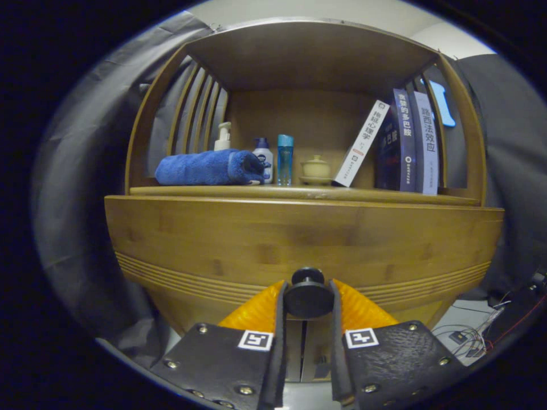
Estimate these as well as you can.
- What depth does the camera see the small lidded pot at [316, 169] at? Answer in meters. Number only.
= 0.415
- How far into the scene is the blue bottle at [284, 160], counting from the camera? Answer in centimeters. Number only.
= 44.8
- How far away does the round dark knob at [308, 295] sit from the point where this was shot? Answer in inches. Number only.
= 4.5
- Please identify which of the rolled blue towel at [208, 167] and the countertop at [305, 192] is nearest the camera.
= countertop
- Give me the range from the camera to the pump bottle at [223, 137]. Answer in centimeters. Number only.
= 44.6
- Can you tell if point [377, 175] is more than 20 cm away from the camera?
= yes
